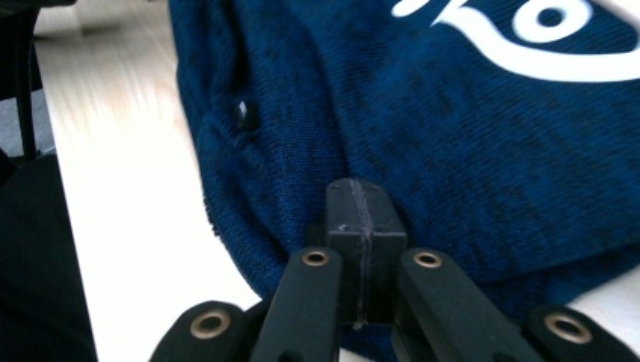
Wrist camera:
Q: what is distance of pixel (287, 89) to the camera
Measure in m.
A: 0.157 m or so.
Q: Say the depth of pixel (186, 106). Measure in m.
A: Roughly 0.184 m from the viewpoint.
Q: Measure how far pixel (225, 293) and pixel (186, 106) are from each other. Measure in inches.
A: Somewhere around 4.3 in.
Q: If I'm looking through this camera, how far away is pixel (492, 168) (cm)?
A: Depth: 11.3 cm.
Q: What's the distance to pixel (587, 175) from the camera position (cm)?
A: Its depth is about 9.8 cm.
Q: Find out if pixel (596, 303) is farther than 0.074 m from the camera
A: Yes.
